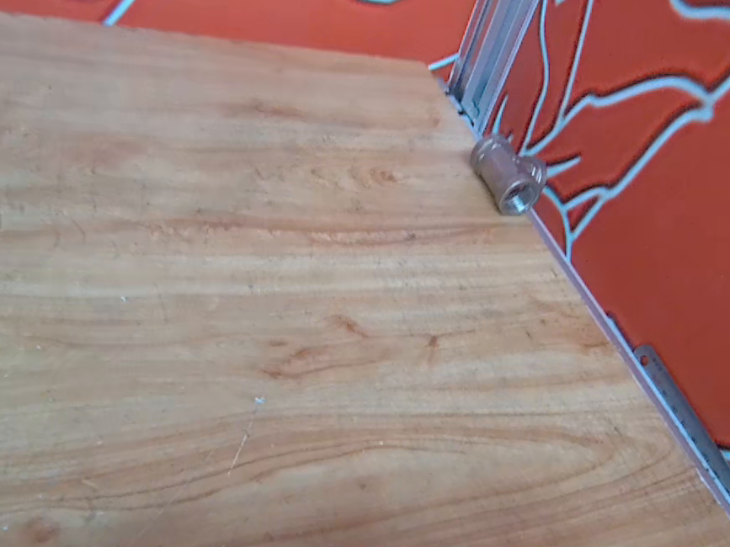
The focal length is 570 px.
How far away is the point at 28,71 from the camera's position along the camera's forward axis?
13.07 inches

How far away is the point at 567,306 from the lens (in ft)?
1.028

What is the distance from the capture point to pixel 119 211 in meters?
0.270

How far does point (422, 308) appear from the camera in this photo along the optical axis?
0.919ft

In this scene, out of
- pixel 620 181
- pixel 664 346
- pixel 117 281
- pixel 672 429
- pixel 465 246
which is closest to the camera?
pixel 117 281

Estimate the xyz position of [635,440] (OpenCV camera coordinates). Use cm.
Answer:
(12.3, 7.2, 25.6)

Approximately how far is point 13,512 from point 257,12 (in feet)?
1.322

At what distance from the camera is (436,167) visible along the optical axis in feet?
1.250

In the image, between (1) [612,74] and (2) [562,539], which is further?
(1) [612,74]

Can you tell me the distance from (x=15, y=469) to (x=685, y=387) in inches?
13.50

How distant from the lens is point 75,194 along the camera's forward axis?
0.270m

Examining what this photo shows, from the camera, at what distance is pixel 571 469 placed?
234mm

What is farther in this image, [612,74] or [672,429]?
[612,74]

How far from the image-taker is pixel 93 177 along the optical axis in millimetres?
282

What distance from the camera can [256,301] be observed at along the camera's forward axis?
0.253 metres

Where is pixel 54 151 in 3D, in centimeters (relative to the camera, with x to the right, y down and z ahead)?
(-15.7, -5.6, 28.7)

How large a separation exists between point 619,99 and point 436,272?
185 mm

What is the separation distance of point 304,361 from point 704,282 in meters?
0.235

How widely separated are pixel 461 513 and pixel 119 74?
30.8 cm

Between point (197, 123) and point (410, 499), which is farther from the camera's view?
point (197, 123)

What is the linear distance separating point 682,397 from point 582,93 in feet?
0.675

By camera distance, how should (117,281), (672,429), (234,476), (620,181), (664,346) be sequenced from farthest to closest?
(620,181), (664,346), (672,429), (117,281), (234,476)

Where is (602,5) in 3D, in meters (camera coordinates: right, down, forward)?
(0.159, -0.165, 0.404)
